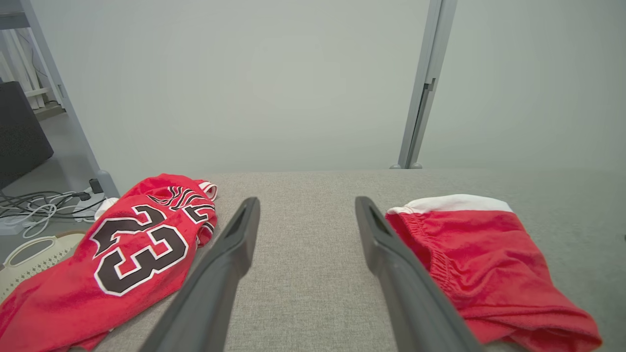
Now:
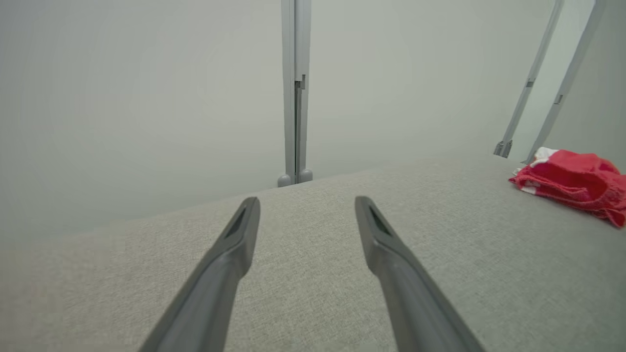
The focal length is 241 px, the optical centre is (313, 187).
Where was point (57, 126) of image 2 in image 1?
[253, 104]
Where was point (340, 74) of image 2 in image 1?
[469, 79]
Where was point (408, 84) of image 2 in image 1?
[543, 94]
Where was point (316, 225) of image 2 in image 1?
[433, 194]
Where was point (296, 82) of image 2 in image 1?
[425, 84]
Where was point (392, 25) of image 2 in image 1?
[535, 34]
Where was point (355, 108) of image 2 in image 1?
[478, 112]
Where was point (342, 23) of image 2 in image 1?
[480, 33]
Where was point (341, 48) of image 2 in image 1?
[475, 55]
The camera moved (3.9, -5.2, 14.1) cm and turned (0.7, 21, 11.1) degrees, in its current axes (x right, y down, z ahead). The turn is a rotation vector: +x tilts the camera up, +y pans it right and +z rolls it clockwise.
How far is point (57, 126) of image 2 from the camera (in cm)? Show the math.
In image 1: (253, 104)
Lens distortion: too large to triangulate
Estimated depth ≈ 41.9 cm
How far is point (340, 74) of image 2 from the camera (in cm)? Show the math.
In image 1: (469, 79)
Lens distortion: small
Corrected for the turn = (469, 79) rotated by (-0.7, -21, -11.1) degrees = (345, 80)
Disparity in y = 80 - 74 = 6 px, too small to triangulate
Estimated depth ≈ 62.5 cm
